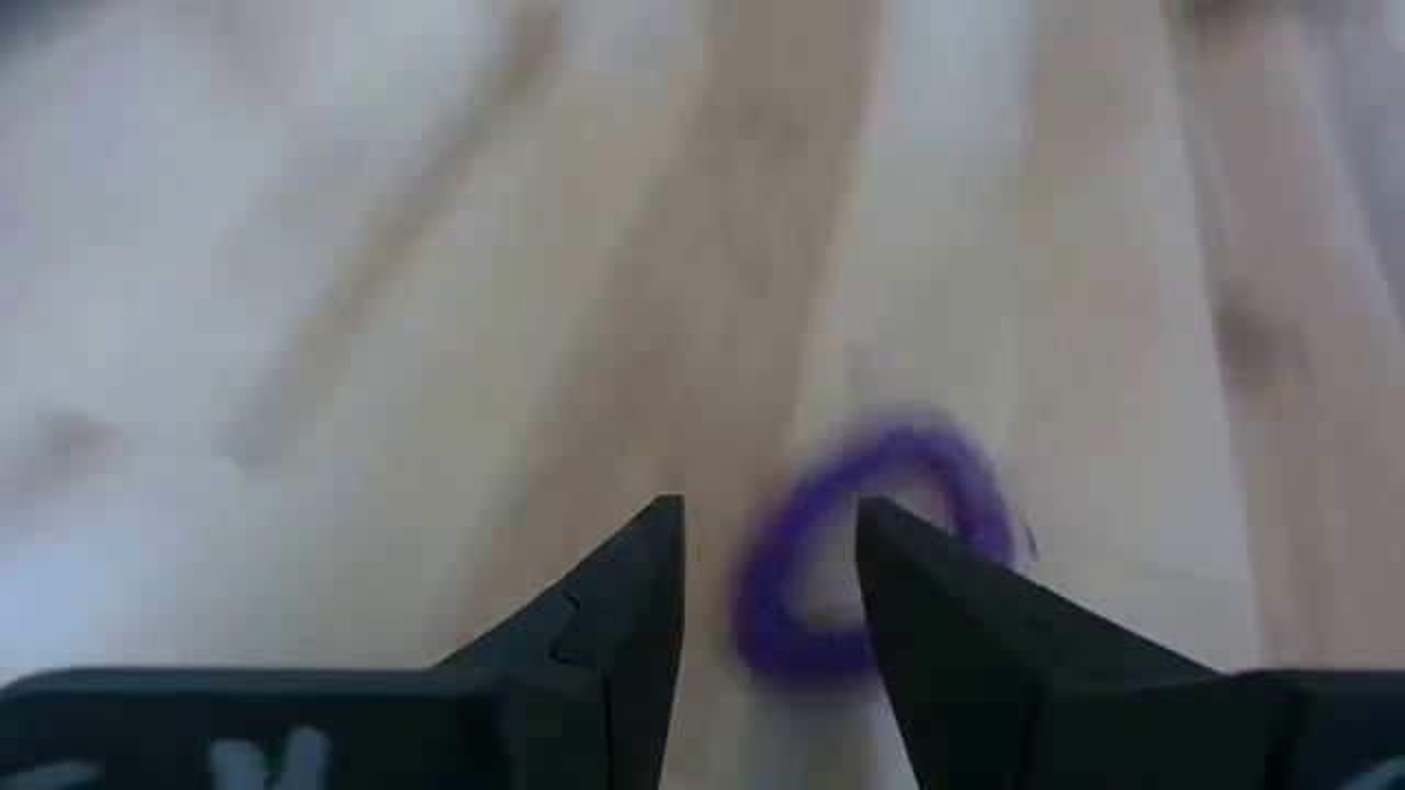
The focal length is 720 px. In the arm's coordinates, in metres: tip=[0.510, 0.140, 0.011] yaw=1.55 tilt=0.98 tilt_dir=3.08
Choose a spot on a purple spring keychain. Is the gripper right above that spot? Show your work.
Purple spring keychain: at (797, 655)
Where the gripper would land: (757, 572)
Offset right in the picture ≈ 0.006 m
Offset up in the picture ≈ -0.014 m
Picture right, in the arm's axes = (cos(yaw), sin(yaw)) = (cos(1.55), sin(1.55)) = (0.021, 1.000)
Picture up, in the arm's axes = (-sin(yaw), cos(yaw)) = (-1.000, 0.021)
Move = offset right · picture right + offset up · picture up = 0.006 · (0.021, 1.000) + (-0.014) · (-1.000, 0.021) = (0.014, 0.006) m
Target = tip + move = (0.510, 0.140) + (0.014, 0.006) = (0.524, 0.146) m
Length of the move = √(0.014² + 0.006²) = 0.015 m
Lined up (within 0.02 m)? 0.015 < 0.02, so yes
